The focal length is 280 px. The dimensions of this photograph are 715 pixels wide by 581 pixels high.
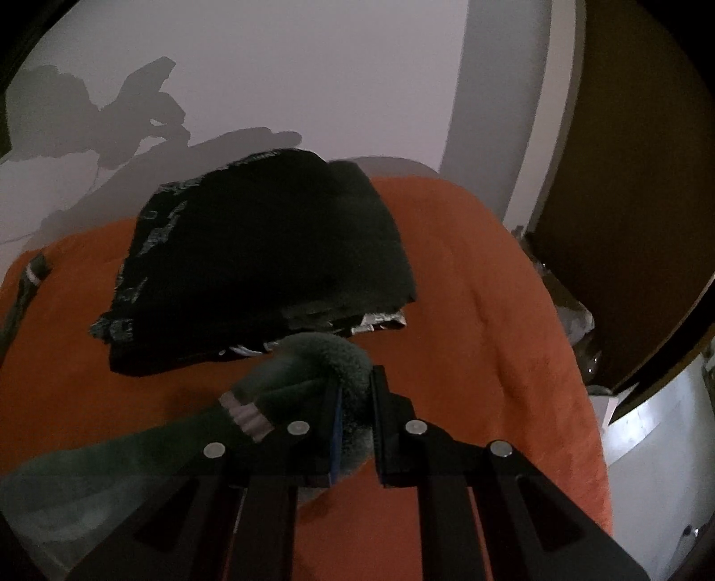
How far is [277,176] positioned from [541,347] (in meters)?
0.37

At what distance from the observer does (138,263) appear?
0.750ft

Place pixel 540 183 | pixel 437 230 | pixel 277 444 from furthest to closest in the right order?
1. pixel 540 183
2. pixel 437 230
3. pixel 277 444

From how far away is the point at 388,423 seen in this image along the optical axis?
8.0 cm

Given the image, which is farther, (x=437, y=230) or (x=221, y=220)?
(x=437, y=230)

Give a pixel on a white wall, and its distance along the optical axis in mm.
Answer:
(313,76), 409 mm

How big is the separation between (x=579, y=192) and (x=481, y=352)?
650 mm

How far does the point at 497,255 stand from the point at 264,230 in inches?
11.90

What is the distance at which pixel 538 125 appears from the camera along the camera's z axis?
0.52m

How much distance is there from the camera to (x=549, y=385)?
225mm

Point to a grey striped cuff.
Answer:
(246, 414)

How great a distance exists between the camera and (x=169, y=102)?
0.35 metres

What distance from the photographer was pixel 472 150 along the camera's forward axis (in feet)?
1.93

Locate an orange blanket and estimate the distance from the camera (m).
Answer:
(469,286), 0.308 m

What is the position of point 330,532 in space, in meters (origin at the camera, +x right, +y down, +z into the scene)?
(-0.021, 0.173, 0.152)

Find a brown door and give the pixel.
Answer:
[626,201]

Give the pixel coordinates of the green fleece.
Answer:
(331, 362)

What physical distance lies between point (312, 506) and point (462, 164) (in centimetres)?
75.0

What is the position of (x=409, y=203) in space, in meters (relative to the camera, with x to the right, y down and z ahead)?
(0.082, -0.158, 0.418)

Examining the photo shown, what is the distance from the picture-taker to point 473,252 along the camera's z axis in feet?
1.14

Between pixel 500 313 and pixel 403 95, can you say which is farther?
pixel 403 95

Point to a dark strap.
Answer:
[27, 291]

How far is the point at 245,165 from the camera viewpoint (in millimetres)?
322
